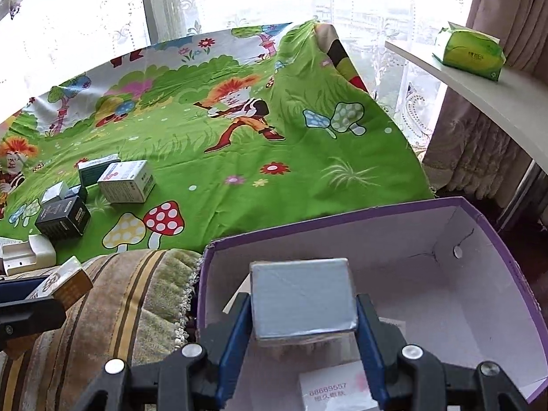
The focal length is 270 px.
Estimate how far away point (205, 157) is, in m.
0.360
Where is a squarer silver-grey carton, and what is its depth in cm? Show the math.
Pixel: (303, 301)
Opposite edges: (251, 304), (355, 299)
Size in pixels = sqrt((355 - 251)**2 + (304 - 299)**2) = 104 px
Physical size ~ 4.3 cm
Distance = focal length * physical size / size in pixels = 270 * 4.3 / 104 = 11.2 cm
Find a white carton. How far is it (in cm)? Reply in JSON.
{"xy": [126, 182], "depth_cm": 27.7}
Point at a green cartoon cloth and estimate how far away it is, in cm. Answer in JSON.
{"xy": [220, 174], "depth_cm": 33.2}
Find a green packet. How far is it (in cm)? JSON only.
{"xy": [470, 53], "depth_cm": 36.8}
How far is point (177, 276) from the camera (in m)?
0.212
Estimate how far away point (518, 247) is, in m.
1.027
